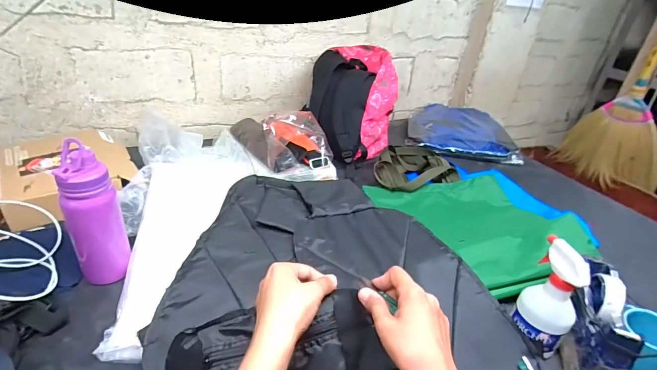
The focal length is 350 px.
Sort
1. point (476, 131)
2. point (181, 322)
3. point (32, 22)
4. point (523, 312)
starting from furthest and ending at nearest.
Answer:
point (476, 131) → point (32, 22) → point (523, 312) → point (181, 322)

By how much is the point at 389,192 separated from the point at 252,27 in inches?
26.00

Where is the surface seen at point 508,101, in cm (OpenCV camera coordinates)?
(82.2, -38.1, 159.6)

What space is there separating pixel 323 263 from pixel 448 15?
1146 mm

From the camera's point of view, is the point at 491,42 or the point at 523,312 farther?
the point at 491,42

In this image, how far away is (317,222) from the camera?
70.5 cm

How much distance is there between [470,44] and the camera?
4.622 ft

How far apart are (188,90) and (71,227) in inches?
24.89

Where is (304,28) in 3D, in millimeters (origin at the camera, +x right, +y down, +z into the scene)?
(-78, -507, 1132)

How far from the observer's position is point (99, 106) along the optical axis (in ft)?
3.279

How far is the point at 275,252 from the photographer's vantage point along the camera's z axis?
64.0 centimetres

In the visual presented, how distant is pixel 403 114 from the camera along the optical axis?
1502 mm

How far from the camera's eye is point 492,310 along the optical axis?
23.09 inches

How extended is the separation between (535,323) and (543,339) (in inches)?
1.08

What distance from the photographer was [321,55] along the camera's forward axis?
117.0cm

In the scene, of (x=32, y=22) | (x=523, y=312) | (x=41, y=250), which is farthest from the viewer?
(x=32, y=22)

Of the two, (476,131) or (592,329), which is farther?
(476,131)

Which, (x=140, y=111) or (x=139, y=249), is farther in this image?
(x=140, y=111)

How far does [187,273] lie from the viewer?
57.1 centimetres

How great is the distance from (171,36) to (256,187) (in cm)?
55.8

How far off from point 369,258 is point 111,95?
87.5cm

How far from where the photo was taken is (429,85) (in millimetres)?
1464

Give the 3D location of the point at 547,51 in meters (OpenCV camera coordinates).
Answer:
(1.012, -0.617, 1.613)
